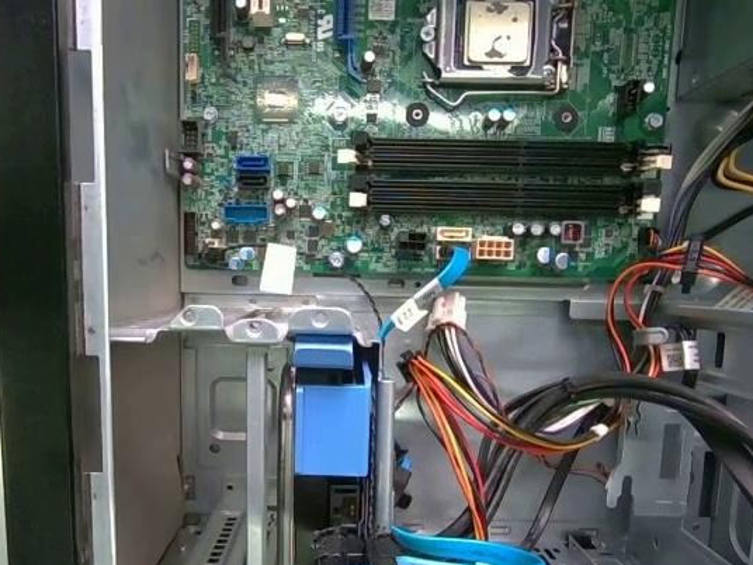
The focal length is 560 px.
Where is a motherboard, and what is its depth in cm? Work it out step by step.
Location: (372, 137)
Endpoints: (180, 139), (663, 139)
Size in the image = 663 − 180 = 483 px
True size ≈ 24.6 cm
Depth = focal length × true size / size in the image = 560 × 24.6 / 483 = 28.5 cm
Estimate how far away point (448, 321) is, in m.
0.287
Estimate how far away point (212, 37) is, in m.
0.279
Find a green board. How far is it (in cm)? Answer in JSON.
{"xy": [623, 35], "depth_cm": 27.5}
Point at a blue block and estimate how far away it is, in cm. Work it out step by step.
Location: (332, 415)
Endpoints: (333, 385), (333, 475)
Size in the image = 475 − 385 = 90 px
True size ≈ 2.6 cm
Depth = focal length × true size / size in the image = 560 × 2.6 / 90 = 16.2 cm
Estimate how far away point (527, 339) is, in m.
0.305
